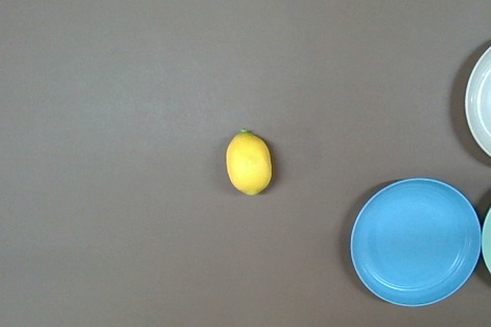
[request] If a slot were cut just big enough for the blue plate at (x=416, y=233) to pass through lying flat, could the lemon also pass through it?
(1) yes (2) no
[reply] (1) yes
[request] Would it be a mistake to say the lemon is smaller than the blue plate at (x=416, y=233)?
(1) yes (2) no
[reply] (2) no
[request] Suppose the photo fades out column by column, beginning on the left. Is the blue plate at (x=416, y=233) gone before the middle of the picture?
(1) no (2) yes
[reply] (1) no
